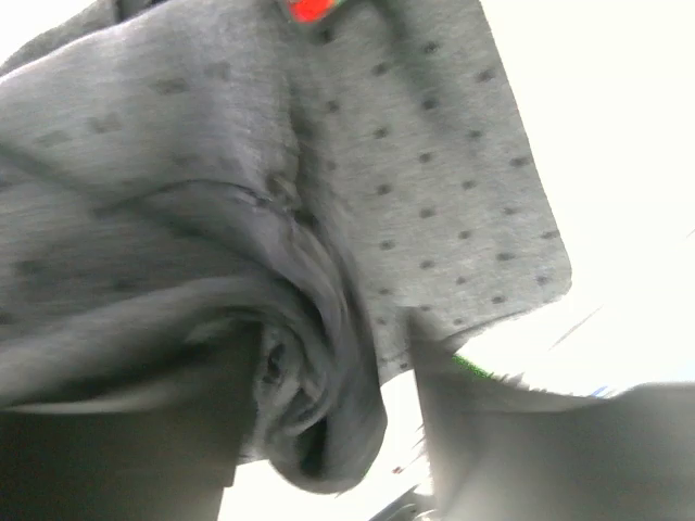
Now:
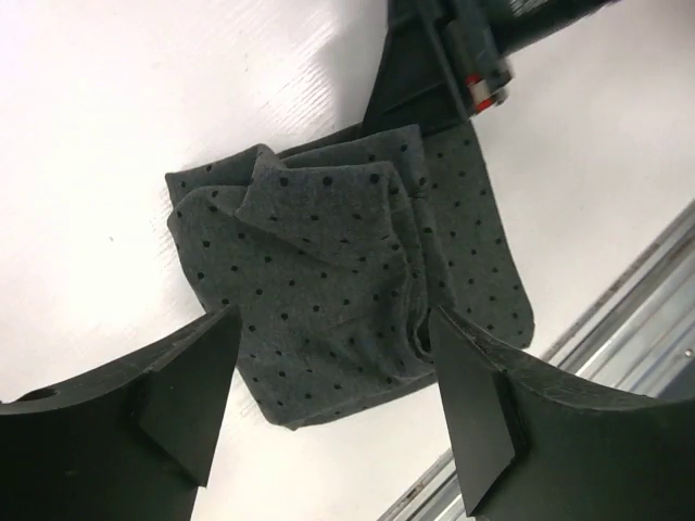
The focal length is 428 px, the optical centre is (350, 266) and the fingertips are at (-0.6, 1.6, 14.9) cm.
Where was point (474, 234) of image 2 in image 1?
[466, 156]
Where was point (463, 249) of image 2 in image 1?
[445, 182]
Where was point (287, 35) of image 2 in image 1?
out of view
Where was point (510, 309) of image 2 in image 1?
[534, 271]
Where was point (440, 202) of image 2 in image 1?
[392, 101]
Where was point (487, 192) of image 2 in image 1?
[493, 75]
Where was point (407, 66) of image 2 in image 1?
out of view
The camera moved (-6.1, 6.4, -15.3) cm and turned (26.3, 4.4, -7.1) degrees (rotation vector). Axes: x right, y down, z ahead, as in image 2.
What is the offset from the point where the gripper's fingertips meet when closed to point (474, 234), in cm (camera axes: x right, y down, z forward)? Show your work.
In image 1: (466, 156)
Lens distortion: small
Corrected for the turn = (466, 156) rotated by (-26.3, -4.4, 7.1) degrees = (431, 369)
Disparity in y = 369 − 234 = 135 px
Pixels from centre = 369 − 266 = 103 px
Depth = (focal length × move down − pixels from centre × move ahead) / disparity = (428 × 6.4 − 103 × (-15.3)) / 135 = (2739.2 − (-1575.9)) / 135 = 4315.1 / 135 = 32.0 cm
Right of the camera = (x − centre x) × depth / focal length = (474 − 350) × 32.0 / 428 = 9.3 cm
Down from the camera = (y − centre y) × depth / focal length = (234 − 266) × 32.0 / 428 = -2.4 cm
From the fingertips = (right, down, depth) − fingertips = (9.3, -2.4, 32.0) − (-0.6, 1.6, 14.9) = (9.9, -4.0, 17.1) cm
Between the fingers? no
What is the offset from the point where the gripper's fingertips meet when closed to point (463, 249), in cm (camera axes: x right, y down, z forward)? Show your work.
In image 1: (445, 182)
Lens distortion: small
Corrected for the turn = (445, 182) rotated by (-26.3, -4.4, 7.1) degrees = (410, 392)
Disparity in y = 392 − 249 = 143 px
Pixels from centre = 392 − 266 = 126 px
Depth = (focal length × move down − pixels from centre × move ahead) / disparity = (428 × 6.4 − 126 × (-15.3)) / 143 = (2739.2 − (-1927.8)) / 143 = 4667 / 143 = 32.6 cm
Right of the camera = (x − centre x) × depth / focal length = (463 − 350) × 32.6 / 428 = 8.6 cm
Down from the camera = (y − centre y) × depth / focal length = (249 − 266) × 32.6 / 428 = -1.3 cm
From the fingertips = (right, down, depth) − fingertips = (8.6, -1.3, 32.6) − (-0.6, 1.6, 14.9) = (9.2, -2.9, 17.7) cm
Between the fingers? no
